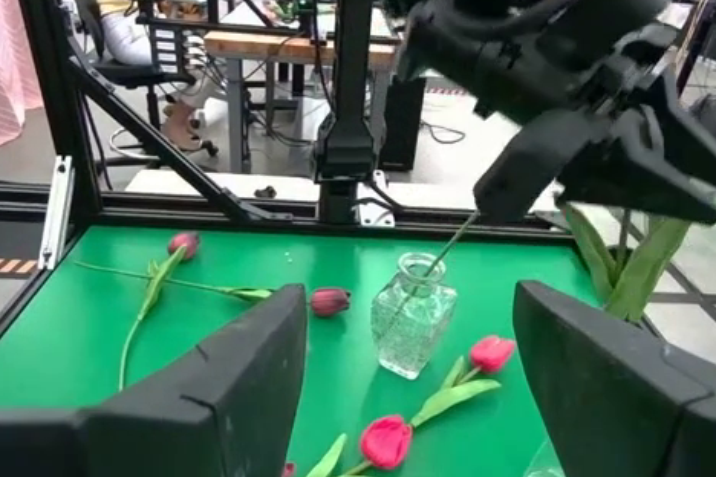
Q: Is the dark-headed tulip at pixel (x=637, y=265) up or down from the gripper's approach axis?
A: Go down.
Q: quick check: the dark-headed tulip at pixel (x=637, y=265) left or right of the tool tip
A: Right, no doubt.
